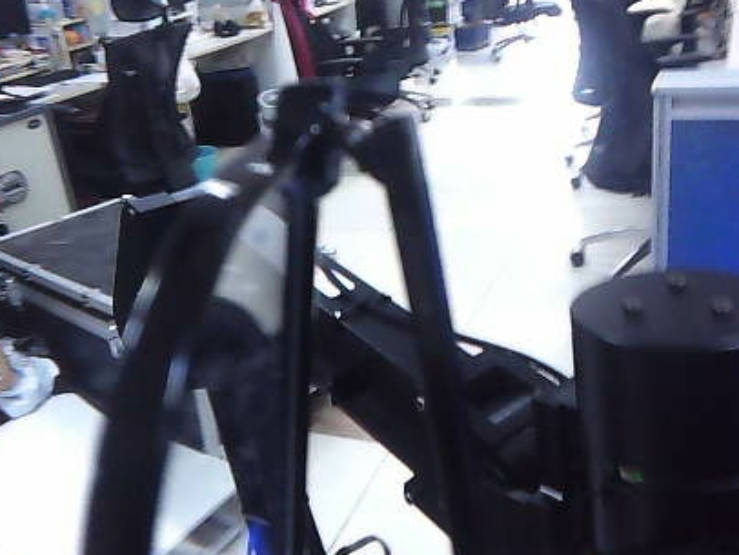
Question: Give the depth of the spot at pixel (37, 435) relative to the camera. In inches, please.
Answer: 87 in

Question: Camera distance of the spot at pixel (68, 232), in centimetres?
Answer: 262 cm

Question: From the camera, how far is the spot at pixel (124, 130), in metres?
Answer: 3.19 m

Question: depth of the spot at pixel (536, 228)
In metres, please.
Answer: 3.47 m

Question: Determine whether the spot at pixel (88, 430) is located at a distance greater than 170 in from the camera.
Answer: No

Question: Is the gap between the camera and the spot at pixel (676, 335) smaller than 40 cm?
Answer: Yes

